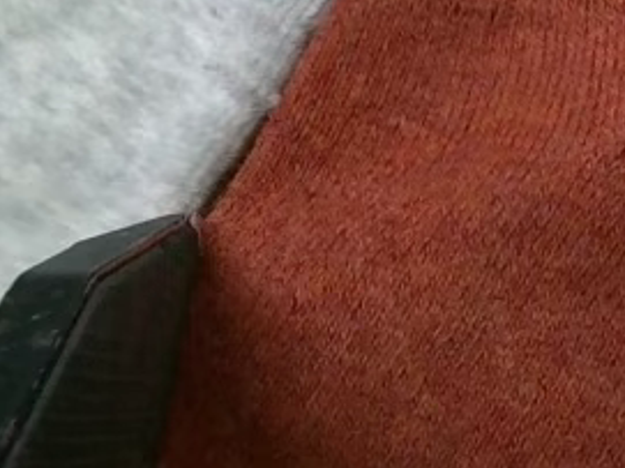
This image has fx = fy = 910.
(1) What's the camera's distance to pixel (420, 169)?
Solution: 10.1 cm
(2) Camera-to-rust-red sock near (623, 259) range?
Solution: 9.3 cm
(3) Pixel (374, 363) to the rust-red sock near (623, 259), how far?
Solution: 2.8 cm
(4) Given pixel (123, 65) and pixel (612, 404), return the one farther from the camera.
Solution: pixel (123, 65)
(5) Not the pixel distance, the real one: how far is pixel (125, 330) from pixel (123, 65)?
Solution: 4.2 cm
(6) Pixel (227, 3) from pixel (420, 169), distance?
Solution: 3.3 cm
